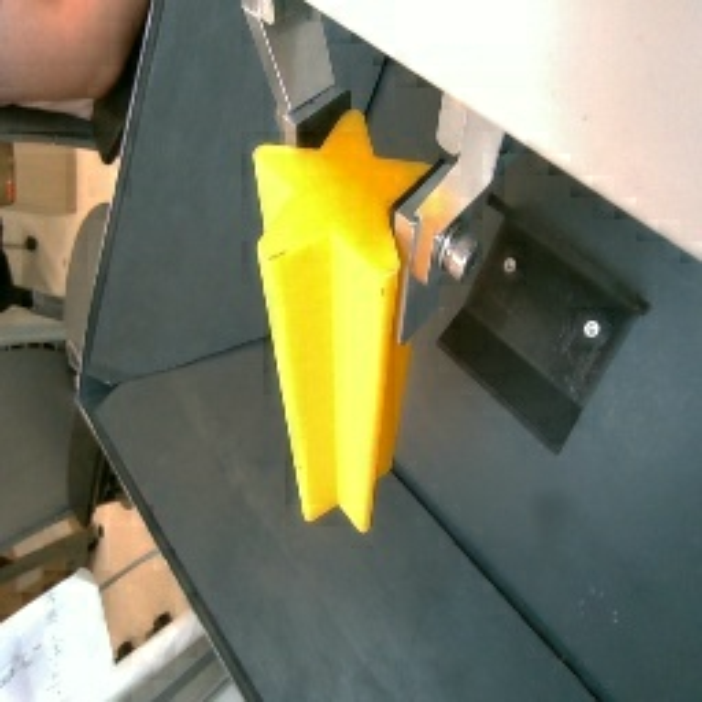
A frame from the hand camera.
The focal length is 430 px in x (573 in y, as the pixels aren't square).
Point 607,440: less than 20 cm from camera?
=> nope
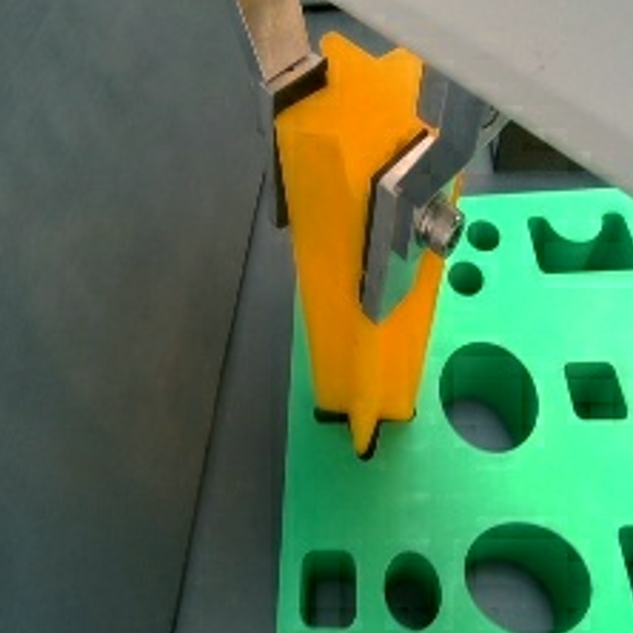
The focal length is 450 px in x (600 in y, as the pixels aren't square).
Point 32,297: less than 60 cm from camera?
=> yep
